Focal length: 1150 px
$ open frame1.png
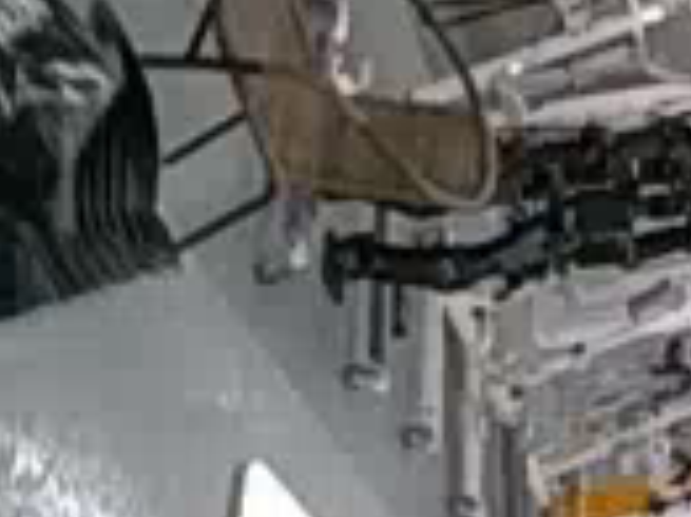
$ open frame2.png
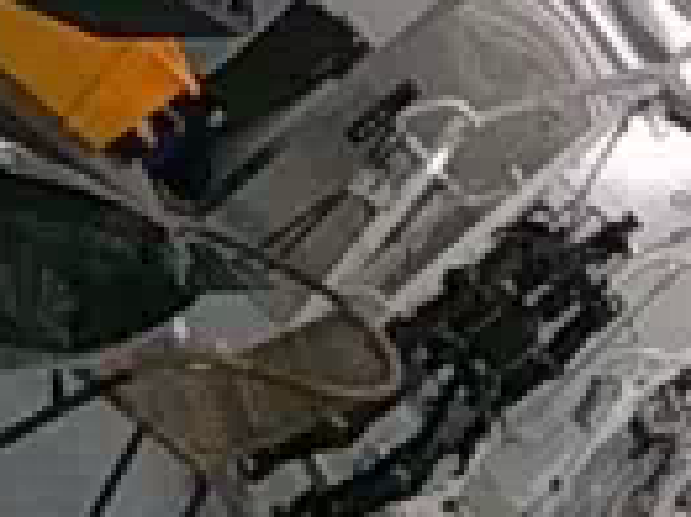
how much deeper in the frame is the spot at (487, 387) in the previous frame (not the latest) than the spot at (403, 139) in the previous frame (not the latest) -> 9.1 ft
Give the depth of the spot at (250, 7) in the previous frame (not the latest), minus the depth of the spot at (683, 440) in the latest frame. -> -7.4 ft
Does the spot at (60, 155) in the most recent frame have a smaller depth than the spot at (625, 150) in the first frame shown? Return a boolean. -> True
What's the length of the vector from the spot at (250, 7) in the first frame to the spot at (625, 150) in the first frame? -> 4.5 ft
